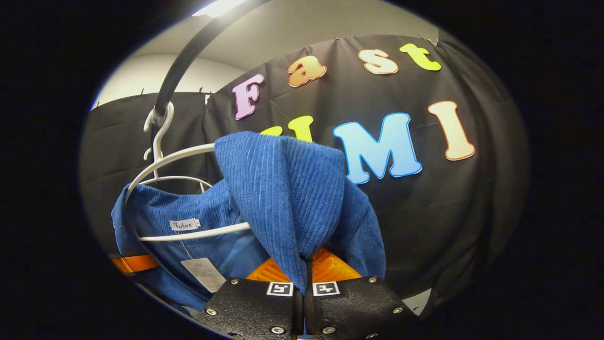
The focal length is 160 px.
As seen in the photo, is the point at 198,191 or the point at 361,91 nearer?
the point at 361,91

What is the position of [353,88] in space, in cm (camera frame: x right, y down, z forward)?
(22.7, -44.0, 55.8)

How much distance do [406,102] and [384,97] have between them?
0.343ft

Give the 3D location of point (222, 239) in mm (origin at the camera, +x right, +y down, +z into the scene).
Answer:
(-99, 91, 149)

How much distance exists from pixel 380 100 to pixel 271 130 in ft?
1.863

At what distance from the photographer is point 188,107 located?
842 mm

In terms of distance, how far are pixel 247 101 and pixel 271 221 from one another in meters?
0.943

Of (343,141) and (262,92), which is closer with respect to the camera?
(343,141)

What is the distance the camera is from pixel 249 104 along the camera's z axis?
0.787 metres

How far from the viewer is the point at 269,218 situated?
8.9 centimetres

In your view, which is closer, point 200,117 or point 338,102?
point 338,102

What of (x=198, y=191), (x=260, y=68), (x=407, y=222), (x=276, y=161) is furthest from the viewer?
(x=198, y=191)

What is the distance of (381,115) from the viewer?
530mm

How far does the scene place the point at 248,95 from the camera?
780mm

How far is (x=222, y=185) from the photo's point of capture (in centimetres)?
16.5

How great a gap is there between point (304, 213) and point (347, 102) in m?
0.648

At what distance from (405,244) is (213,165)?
119.0 centimetres

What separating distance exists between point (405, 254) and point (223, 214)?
30.42 inches

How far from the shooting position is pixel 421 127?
1.494ft

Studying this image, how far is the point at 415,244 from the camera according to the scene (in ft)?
1.560

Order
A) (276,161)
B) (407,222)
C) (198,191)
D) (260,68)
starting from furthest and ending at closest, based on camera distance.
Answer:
(198,191) > (260,68) > (407,222) > (276,161)

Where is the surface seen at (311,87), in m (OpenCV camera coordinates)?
(0.042, -0.487, 0.638)

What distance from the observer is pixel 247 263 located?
0.148 metres
